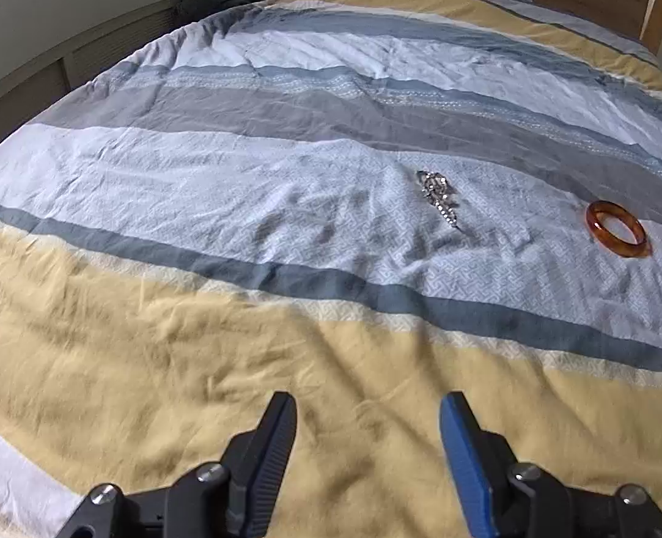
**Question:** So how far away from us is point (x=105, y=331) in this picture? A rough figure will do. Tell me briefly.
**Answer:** 23 centimetres, roughly.

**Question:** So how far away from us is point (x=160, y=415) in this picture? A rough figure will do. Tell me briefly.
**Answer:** 19 centimetres, roughly.

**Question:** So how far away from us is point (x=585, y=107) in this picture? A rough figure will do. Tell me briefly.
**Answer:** 55 centimetres, roughly.

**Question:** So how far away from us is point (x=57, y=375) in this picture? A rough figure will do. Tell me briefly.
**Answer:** 20 centimetres, roughly.

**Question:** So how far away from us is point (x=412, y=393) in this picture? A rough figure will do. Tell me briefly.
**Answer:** 20 centimetres, roughly.

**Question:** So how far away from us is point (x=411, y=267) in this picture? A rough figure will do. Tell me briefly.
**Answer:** 26 centimetres, roughly.

